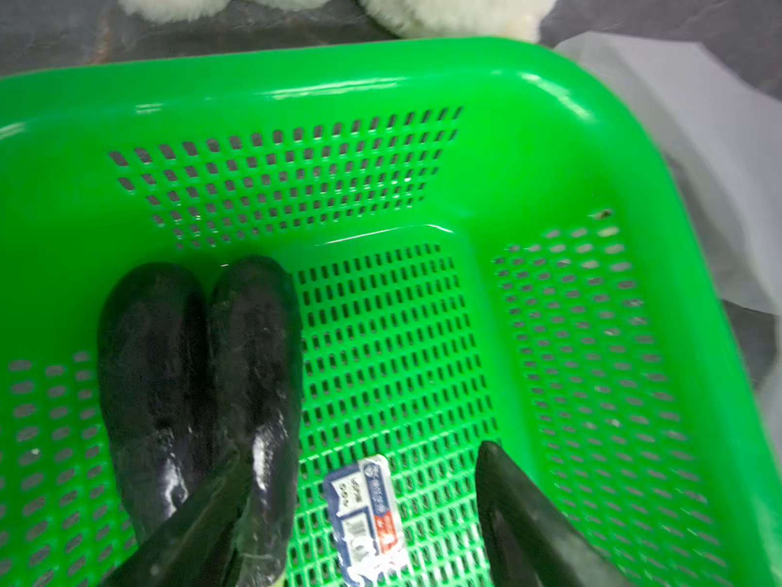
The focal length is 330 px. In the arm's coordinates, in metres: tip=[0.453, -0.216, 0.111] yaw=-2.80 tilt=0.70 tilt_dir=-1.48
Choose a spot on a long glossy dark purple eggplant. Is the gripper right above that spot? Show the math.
Long glossy dark purple eggplant: at (253, 304)
Spot straight below the gripper: (333, 415)
Gap right in the image ≈ -0.039 m
Gap up in the image ≈ 0.050 m
Image right, in the arm's axes = (cos(yaw), sin(yaw)) = (cos(-2.80), sin(-2.80)) = (-0.942, -0.335)
Image up, in the arm's axes = (-sin(yaw), cos(yaw)) = (0.335, -0.942)
Move = gap right · image right + gap up · image up = -0.039 · (-0.942, -0.335) + 0.050 · (0.335, -0.942) = (0.053, -0.034) m
New position = tip + move = (0.453, -0.216) + (0.053, -0.034) = (0.506, -0.250) m
Length of the move = √(0.053² + (-0.034)²) = 0.063 m
Lined up (within 0.02 m)? 0.063 ≥ 0.02, so no
